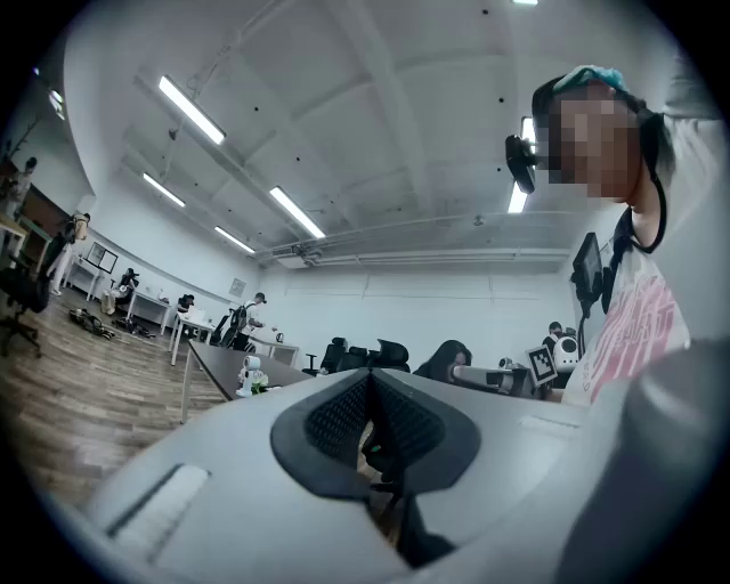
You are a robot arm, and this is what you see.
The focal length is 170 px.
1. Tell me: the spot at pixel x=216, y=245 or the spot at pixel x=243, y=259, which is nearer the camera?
The spot at pixel x=216, y=245.
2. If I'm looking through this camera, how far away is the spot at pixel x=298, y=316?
Around 4.33 meters.
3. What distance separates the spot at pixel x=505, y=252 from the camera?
Around 2.32 meters.
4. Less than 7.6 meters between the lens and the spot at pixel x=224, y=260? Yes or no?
Yes.
